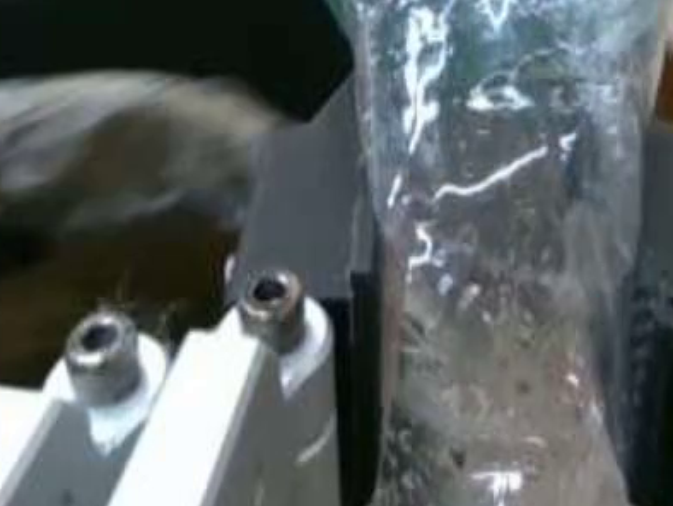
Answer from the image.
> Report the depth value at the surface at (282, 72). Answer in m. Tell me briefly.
Depth: 0.670 m.
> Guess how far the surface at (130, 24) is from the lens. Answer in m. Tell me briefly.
Roughly 0.617 m.
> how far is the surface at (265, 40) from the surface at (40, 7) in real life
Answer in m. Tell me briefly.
Just about 0.163 m.
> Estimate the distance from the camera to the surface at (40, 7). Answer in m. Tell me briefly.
It's about 0.593 m away.
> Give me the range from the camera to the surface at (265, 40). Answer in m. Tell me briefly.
About 0.652 m from the camera.
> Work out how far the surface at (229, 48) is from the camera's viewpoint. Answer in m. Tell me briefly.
0.647 m, roughly.
